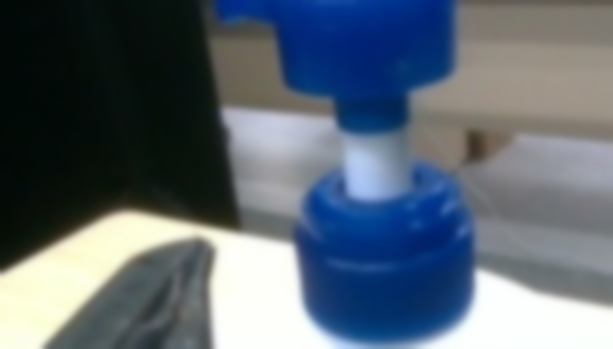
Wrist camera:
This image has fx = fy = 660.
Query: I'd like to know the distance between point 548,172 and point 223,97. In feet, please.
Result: about 3.6 feet
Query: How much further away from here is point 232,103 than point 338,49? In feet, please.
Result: about 6.5 feet
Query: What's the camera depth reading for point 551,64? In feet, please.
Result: about 4.9 feet
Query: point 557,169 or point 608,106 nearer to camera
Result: point 608,106
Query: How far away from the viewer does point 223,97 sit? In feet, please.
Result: about 6.9 feet
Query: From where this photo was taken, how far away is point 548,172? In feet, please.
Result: about 7.0 feet
